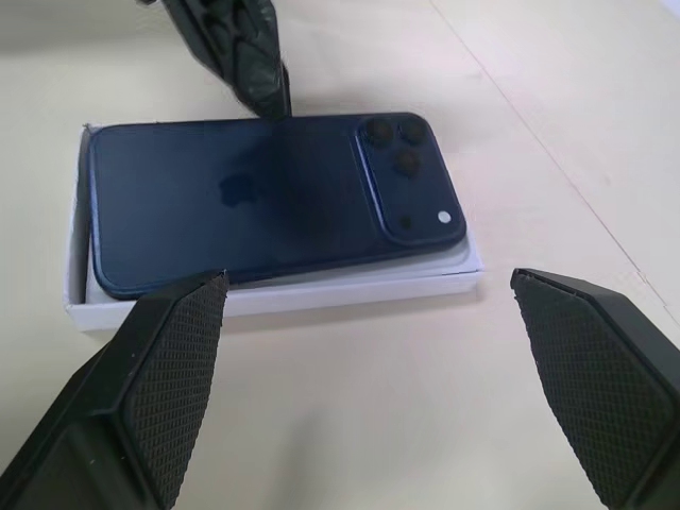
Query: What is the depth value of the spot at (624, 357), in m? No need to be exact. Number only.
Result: 0.06
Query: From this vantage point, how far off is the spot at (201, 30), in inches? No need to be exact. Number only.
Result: 6
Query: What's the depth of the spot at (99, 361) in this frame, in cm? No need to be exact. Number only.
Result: 6
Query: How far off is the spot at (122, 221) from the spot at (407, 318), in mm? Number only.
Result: 126
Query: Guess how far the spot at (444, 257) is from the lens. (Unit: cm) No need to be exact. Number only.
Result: 20
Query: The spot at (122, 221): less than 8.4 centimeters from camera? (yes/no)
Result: No
